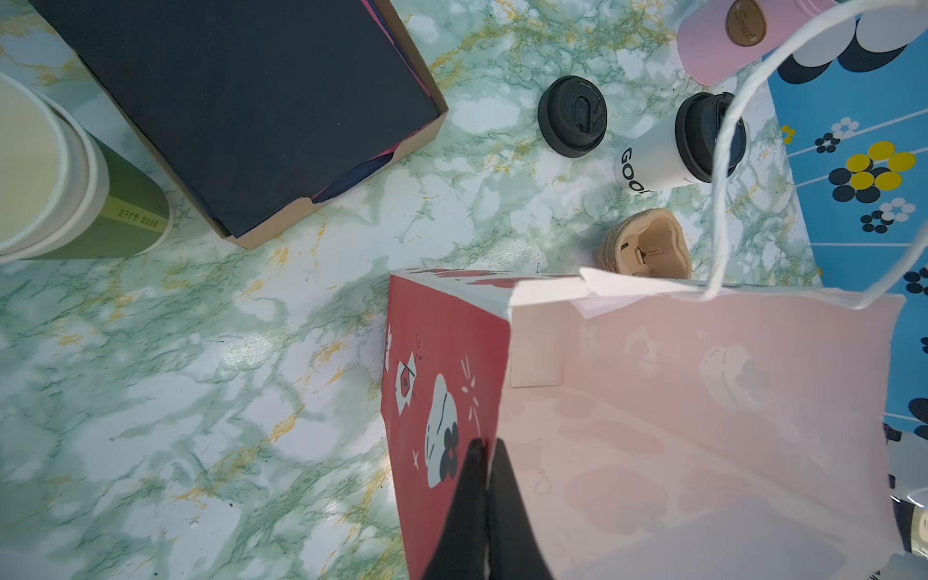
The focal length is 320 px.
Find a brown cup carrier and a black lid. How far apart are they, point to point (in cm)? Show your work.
Brown cup carrier: pixel (643, 248), depth ≈ 41.0 cm
Black lid: pixel (572, 105), depth ≈ 38.4 cm
Difference in the image plane ≈ 18.4 cm
Depth difference = 41.0 − 38.4 = 2.6 cm
Total distance = √(difference in the image plane² + depth difference²) = √(18.4² + 2.6²) = 18.6 cm
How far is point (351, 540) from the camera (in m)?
0.30
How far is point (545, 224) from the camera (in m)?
0.40
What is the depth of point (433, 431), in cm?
12.9
